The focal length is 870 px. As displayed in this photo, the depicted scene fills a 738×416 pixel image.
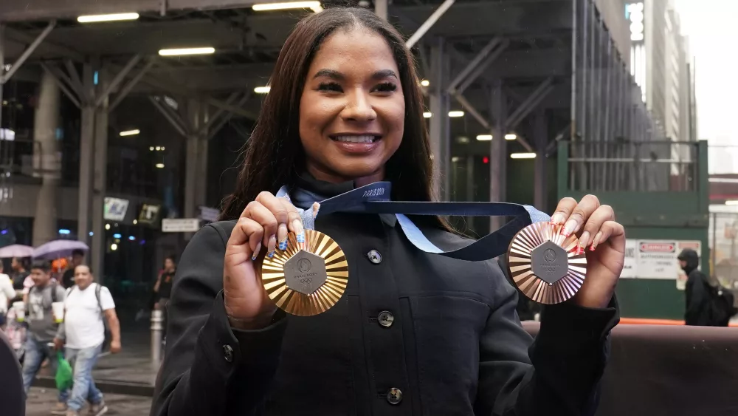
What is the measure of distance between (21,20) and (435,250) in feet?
38.2

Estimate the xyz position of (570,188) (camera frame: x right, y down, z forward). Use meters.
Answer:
(2.07, -0.20, 8.90)

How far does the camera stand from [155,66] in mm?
15453

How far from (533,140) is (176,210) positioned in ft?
27.9

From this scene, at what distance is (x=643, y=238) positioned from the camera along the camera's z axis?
29.2 feet

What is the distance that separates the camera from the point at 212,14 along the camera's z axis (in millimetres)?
12703

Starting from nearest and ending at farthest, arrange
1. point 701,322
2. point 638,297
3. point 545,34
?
point 701,322 < point 638,297 < point 545,34

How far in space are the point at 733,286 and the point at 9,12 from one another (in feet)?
30.7

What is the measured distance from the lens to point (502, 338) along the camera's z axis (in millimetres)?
1349

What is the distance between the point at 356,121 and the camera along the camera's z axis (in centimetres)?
126

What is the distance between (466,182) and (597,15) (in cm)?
443

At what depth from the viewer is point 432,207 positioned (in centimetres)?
123

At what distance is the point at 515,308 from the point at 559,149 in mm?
8811

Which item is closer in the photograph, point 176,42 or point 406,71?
point 406,71

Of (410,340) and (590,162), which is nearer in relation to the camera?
(410,340)

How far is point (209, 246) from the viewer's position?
1279 mm

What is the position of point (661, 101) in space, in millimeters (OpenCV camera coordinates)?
(3303, -1200, 9797)

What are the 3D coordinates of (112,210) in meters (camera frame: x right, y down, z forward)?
(-4.75, 0.05, 16.08)

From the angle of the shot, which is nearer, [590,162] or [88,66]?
[590,162]

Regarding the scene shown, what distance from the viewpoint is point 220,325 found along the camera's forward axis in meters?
1.07

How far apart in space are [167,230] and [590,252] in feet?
50.3

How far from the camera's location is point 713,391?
6.56 ft

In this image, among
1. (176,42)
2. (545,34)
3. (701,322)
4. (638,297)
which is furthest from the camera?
(176,42)
